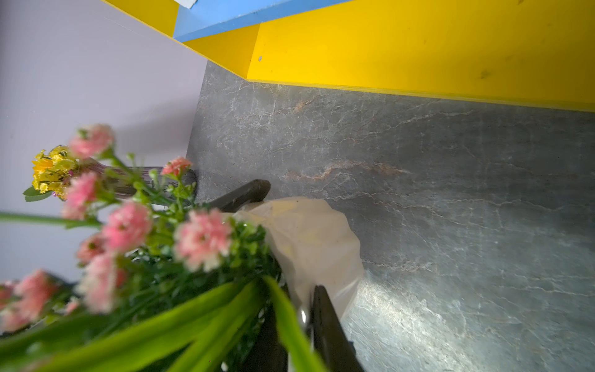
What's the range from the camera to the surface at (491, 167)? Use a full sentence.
The range from the camera to the surface at (491, 167) is 16.8 cm.

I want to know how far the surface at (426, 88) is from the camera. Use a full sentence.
The surface at (426, 88) sits 19.7 cm from the camera.

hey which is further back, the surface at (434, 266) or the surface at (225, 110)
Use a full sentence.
In this photo, of the surface at (434, 266) and the surface at (225, 110), the more distant one is the surface at (225, 110).

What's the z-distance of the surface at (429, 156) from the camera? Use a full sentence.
The camera depth at the surface at (429, 156) is 19.8 cm.

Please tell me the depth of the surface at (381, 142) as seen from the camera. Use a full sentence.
Looking through the camera, the surface at (381, 142) is about 22.9 cm away.

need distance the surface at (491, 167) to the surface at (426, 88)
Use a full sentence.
Between the surface at (491, 167) and the surface at (426, 88), the distance is 8.4 cm.

